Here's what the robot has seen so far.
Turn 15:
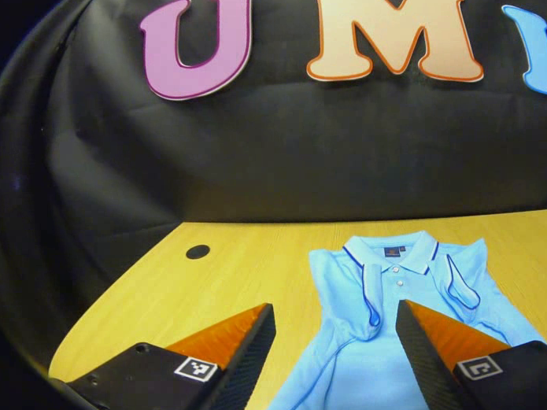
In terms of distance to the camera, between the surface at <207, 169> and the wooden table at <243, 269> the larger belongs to the surface at <207, 169>.
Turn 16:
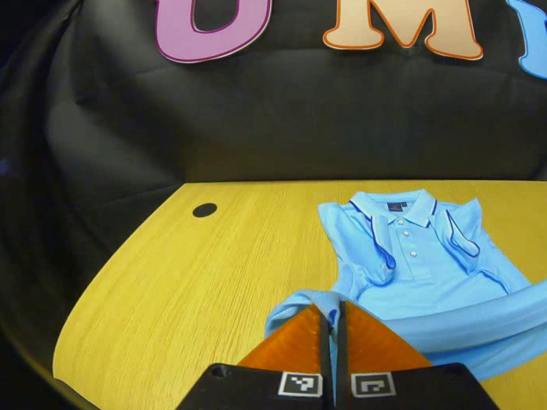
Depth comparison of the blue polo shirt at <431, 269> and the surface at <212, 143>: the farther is the surface at <212, 143>.
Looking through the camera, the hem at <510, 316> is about 118mm away.
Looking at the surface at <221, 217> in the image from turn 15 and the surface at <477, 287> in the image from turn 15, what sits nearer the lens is the surface at <477, 287> in the image from turn 15.
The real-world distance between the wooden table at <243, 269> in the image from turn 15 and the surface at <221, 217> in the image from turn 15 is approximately 199mm.
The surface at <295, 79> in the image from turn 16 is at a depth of 404mm.
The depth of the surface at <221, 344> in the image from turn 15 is 99mm.
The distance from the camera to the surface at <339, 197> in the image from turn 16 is 472mm.
